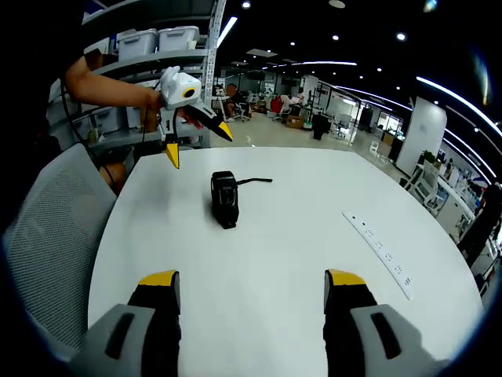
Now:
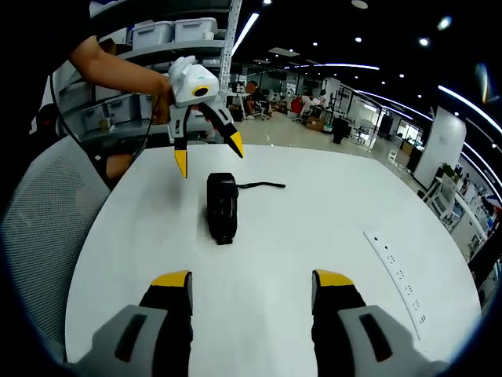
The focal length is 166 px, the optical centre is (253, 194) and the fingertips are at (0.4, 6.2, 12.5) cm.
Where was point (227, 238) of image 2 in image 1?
[232, 223]
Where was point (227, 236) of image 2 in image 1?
[231, 221]
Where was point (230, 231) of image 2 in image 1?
[233, 217]
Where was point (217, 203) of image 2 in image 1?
[224, 193]
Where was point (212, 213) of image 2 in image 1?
[218, 203]
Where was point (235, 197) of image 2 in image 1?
[236, 189]
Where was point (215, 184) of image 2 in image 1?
[217, 180]
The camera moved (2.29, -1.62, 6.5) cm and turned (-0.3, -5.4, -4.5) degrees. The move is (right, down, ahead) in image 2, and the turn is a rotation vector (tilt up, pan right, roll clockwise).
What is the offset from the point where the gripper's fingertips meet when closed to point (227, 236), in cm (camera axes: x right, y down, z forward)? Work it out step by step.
Same point in image 1: (231, 221)
Lens distortion: small
With the camera's turn undone = (231, 221) rotated by (0.3, 5.4, 4.5) degrees = (245, 219)
Disparity in x = 245 − 227 = 18 px
Pixels from centre = 245 − 253 = -8 px
Depth = (focal length × move right − pixels from centre × move ahead) / disparity = (166 × 2.29 − (-8) × 6.5) / 18 = (380.14 − (-52)) / 18 = 432.14 / 18 = 24.0 cm
Right of the camera ≈ -3.9 cm
Down from the camera ≈ 6.3 cm
From the fingertips = (right, down, depth) − fingertips = (-3.9, 6.3, 24.0) − (0.4, 6.2, 12.5) = (-4.3, 0.1, 11.5) cm
If I closed now, would that point be between the fingertips? no
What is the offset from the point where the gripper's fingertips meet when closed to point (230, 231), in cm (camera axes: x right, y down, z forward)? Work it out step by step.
Same point in image 1: (233, 217)
Lens distortion: small
With the camera's turn undone = (233, 217) rotated by (0.3, 5.4, 4.5) degrees = (247, 215)
Disparity in x = 247 − 230 = 17 px
Pixels from centre = 247 − 253 = -6 px
Depth = (focal length × move right − pixels from centre × move ahead) / disparity = (166 × 2.29 − (-6) × 6.5) / 17 = (380.14 − (-39)) / 17 = 419.14 / 17 = 24.7 cm
Right of the camera = (x − centre x) × depth / focal length = (230 − 253) × 24.7 / 166 = -3.4 cm
Down from the camera = (y − centre y) × depth / focal length = (231 − 194) × 24.7 / 166 = 5.5 cm
From the fingertips = (right, down, depth) − fingertips = (-3.4, 5.5, 24.7) − (0.4, 6.2, 12.5) = (-3.8, -0.7, 12.2) cm
If I closed now, would that point be between the fingertips? no
